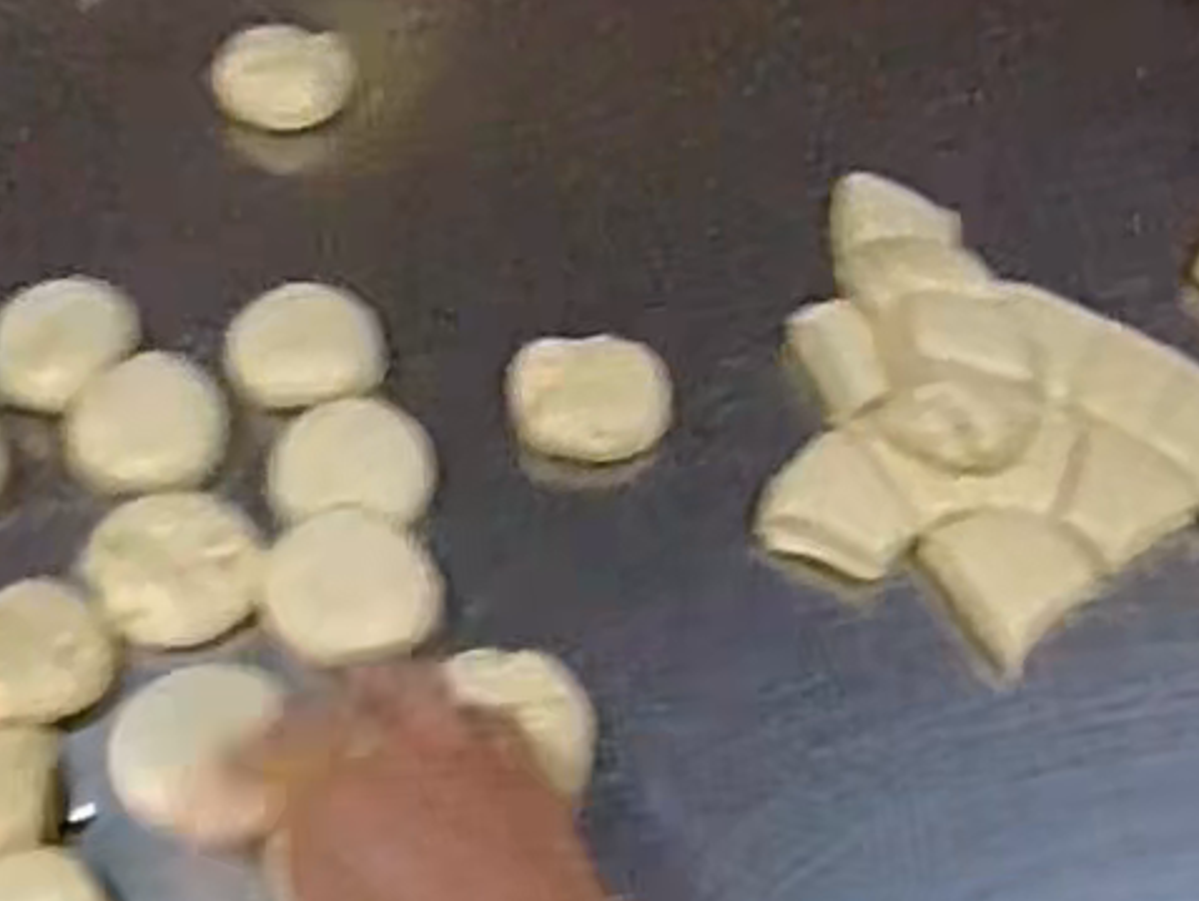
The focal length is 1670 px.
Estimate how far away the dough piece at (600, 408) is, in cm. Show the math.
Edge pixels: (506, 399), (673, 399)
Physical size ≈ 6.8 cm
Size in pixels = 673 − 506 = 167 px
Depth = focal length × physical size / size in pixels = 1670 × 6.8 / 167 = 68.0 cm
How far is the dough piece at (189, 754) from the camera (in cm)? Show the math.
Edge pixels: (112, 716), (276, 716)
Physical size ≈ 5.4 cm
Size in pixels = 276 − 112 = 164 px
Depth = focal length × physical size / size in pixels = 1670 × 5.4 / 164 = 55.0 cm
